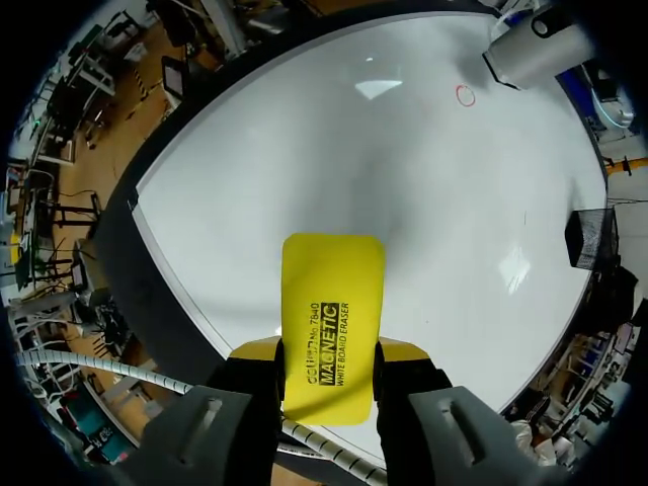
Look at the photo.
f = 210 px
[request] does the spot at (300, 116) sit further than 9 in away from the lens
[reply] No.
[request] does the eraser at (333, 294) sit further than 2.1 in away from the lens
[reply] Yes.
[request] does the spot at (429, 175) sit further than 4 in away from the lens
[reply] Yes.
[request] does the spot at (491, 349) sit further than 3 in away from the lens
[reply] Yes.
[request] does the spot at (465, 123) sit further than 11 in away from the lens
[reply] No.
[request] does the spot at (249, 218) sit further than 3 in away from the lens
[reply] Yes.
